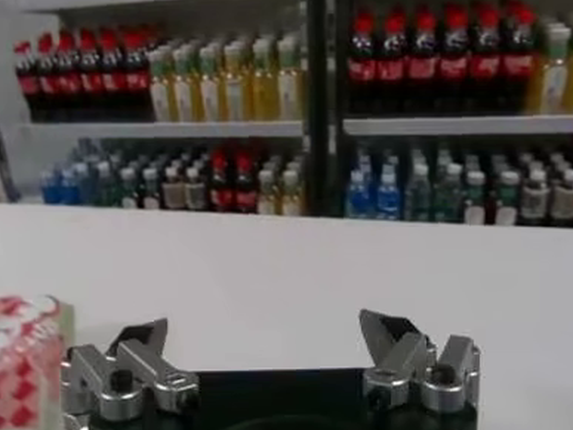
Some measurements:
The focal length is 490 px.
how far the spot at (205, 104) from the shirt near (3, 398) about 111.6 cm
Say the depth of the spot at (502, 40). about 116.3 cm
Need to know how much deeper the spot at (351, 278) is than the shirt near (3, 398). about 19.1 cm
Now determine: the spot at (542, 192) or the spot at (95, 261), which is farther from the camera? the spot at (542, 192)
